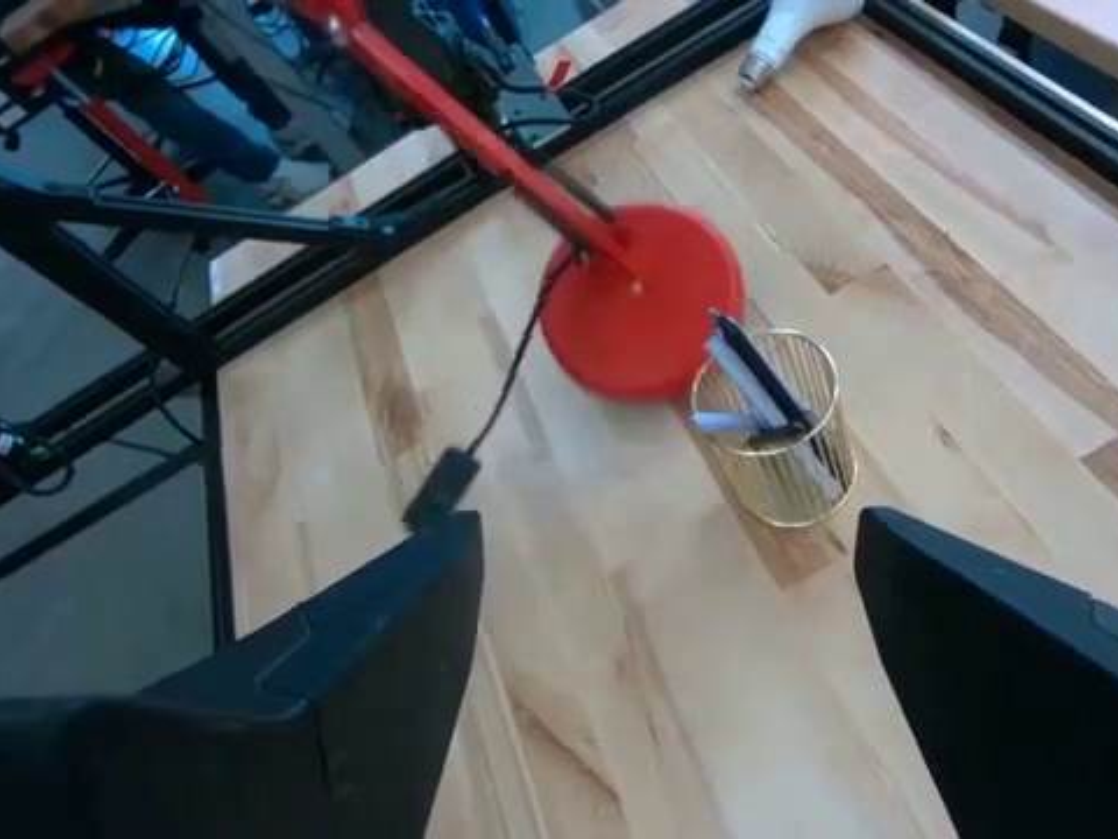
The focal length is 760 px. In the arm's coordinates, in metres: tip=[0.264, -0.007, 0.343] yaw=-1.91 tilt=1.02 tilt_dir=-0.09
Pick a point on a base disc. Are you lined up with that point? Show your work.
Base disc: at (623, 322)
Going straight down, the gripper lands at: (911, 831)
Gap right in the picture ≈ -0.126 m
Gap up in the picture ≈ 0.317 m
Picture right, in the arm's axes = (cos(yaw), sin(yaw)) = (cos(-1.91), sin(-1.91)) = (-0.333, -0.943)
Picture up, in the arm's axes = (-sin(yaw), cos(yaw)) = (0.943, -0.333)
Move = gap right · picture right + gap up · picture up = -0.126 · (-0.333, -0.943) + 0.317 · (0.943, -0.333) = (0.341, 0.013) m
Target = tip + move = (0.264, -0.007) + (0.341, 0.013) = (0.605, 0.006) m
Distance to move = √(0.341² + 0.013²) = 0.341 m
Lined up (within 0.02 m)? 0.341 ≥ 0.02, so no
